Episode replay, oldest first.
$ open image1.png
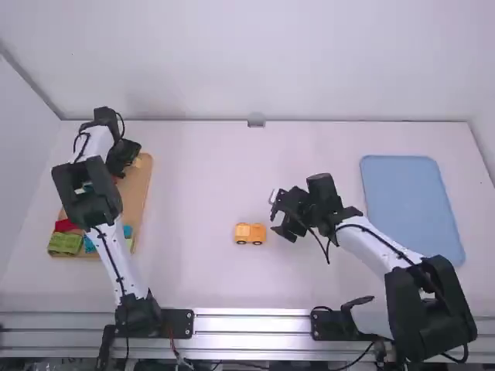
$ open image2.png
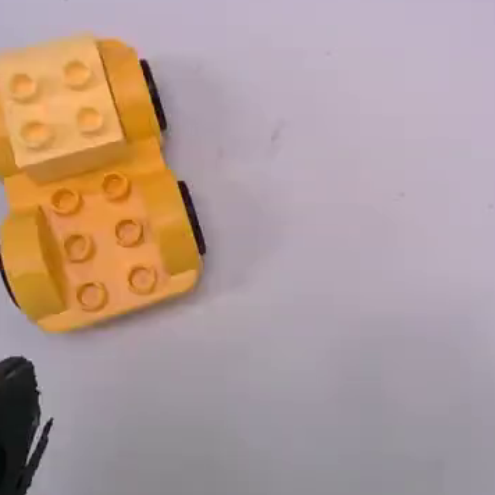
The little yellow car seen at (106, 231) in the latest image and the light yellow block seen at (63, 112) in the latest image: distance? 39 mm
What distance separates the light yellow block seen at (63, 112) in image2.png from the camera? 166 mm
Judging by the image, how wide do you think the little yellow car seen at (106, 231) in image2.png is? 51 mm
